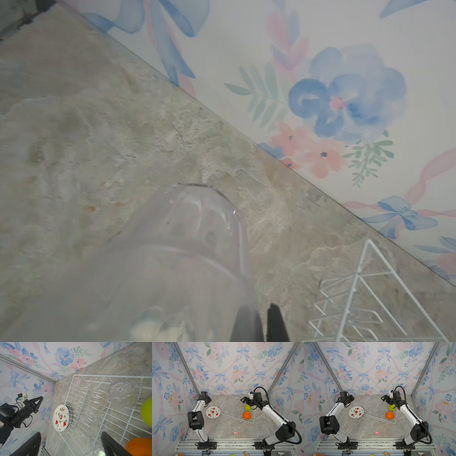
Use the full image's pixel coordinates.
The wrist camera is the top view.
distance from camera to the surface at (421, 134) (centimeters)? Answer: It's 30 cm away.
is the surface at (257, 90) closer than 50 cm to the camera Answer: yes
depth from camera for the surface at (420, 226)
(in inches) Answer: About 18 in.
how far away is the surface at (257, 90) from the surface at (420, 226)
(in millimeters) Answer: 458 mm or so.
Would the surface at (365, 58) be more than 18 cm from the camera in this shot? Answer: yes
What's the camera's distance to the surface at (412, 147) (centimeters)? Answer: Estimated at 32 cm.
